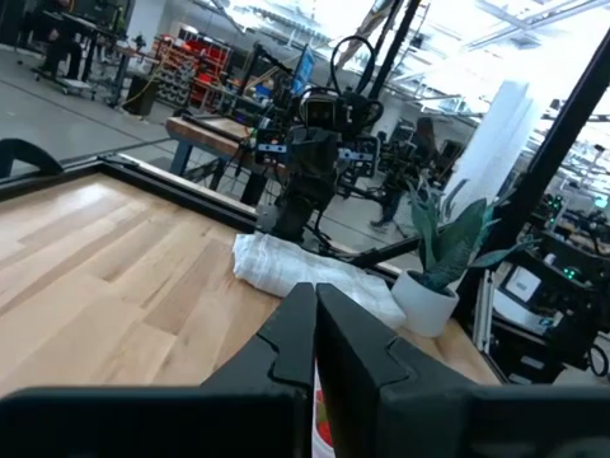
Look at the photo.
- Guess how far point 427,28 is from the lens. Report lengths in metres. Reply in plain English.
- The camera is separated from point 427,28 by 4.579 metres.
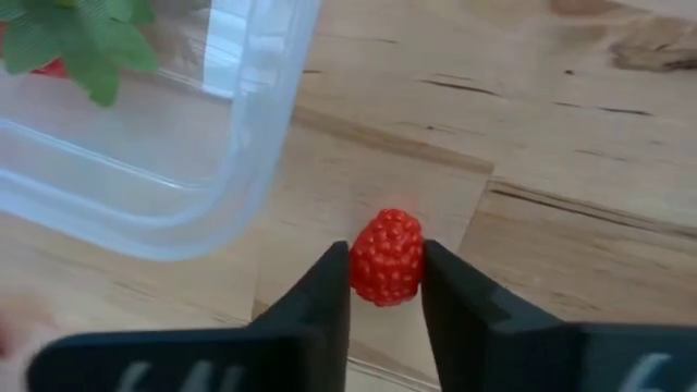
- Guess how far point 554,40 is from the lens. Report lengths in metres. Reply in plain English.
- The camera is separated from point 554,40 by 0.087 metres.
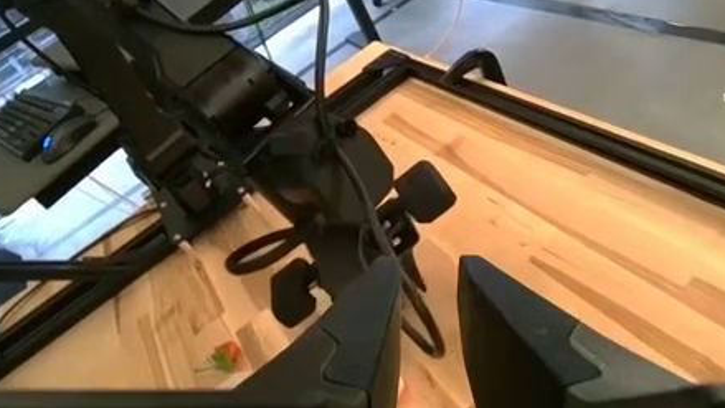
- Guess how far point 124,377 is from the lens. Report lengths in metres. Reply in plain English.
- The camera is separated from point 124,377 by 0.630 metres.
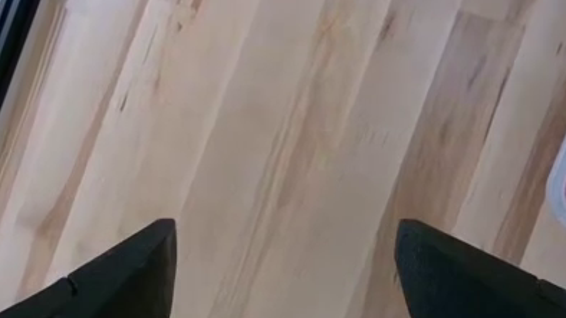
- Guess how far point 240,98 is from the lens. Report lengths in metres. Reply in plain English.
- The camera is separated from point 240,98 by 0.343 metres.
